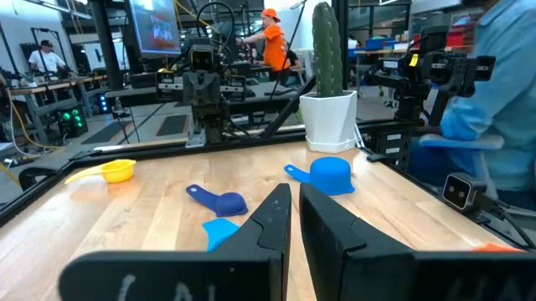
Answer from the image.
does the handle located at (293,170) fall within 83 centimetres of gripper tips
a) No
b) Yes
b) Yes
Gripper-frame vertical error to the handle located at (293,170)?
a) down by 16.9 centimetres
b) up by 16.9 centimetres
a) down by 16.9 centimetres
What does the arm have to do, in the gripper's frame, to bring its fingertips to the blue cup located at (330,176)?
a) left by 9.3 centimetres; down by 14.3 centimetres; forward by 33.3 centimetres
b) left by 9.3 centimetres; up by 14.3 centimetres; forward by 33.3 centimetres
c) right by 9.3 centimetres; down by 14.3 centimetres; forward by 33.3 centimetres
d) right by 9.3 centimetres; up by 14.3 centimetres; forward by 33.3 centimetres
c) right by 9.3 centimetres; down by 14.3 centimetres; forward by 33.3 centimetres
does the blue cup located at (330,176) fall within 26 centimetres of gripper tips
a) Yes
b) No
b) No
